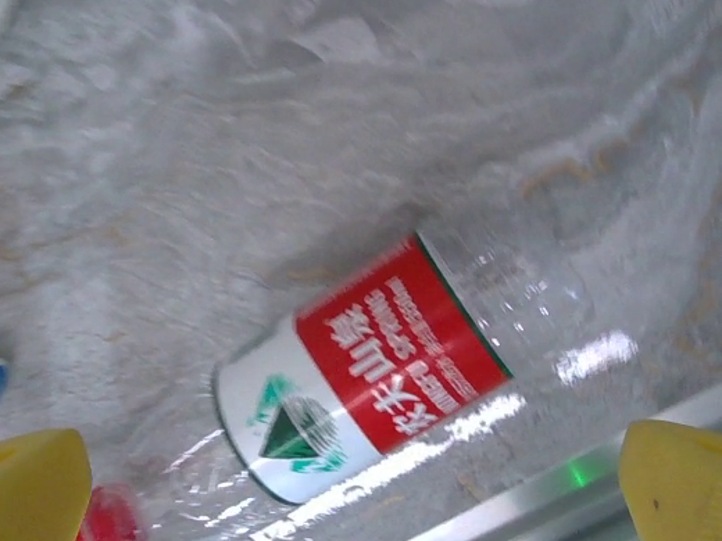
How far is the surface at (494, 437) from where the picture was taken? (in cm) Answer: around 23.5 cm
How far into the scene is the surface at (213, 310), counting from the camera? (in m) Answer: around 0.244 m
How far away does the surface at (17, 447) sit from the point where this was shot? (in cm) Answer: around 8.2 cm
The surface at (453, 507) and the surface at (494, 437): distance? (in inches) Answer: around 1.5 in
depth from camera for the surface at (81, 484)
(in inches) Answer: around 3.6 in
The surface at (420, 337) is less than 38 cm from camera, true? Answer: yes
